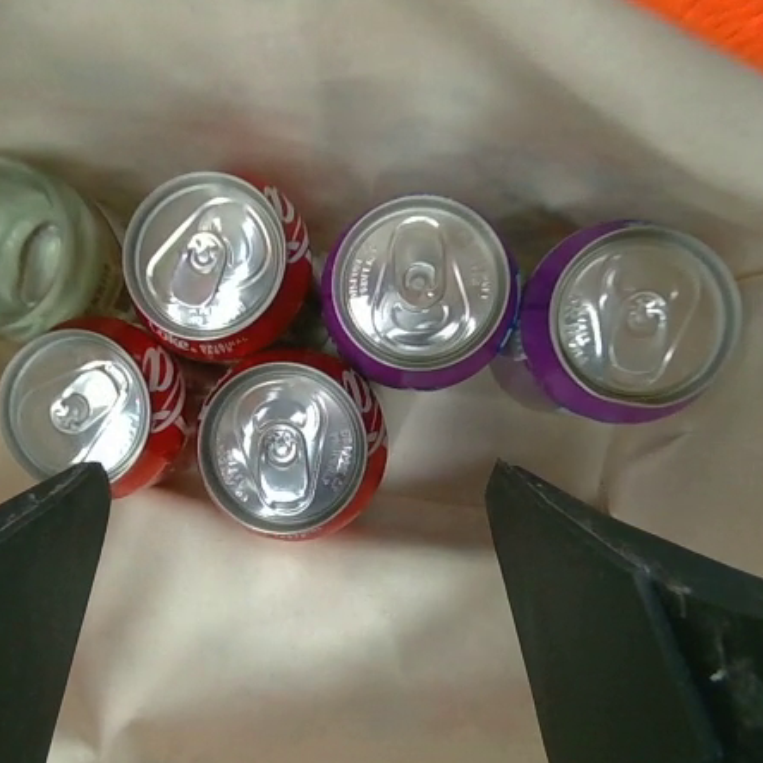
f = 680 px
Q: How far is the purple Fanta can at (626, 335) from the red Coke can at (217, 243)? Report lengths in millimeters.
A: 128mm
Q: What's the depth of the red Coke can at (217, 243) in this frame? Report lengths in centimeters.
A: 22cm
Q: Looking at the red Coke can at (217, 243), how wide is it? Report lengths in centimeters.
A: 6cm
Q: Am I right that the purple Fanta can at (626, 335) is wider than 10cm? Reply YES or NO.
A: NO
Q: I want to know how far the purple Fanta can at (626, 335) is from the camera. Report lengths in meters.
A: 0.20m
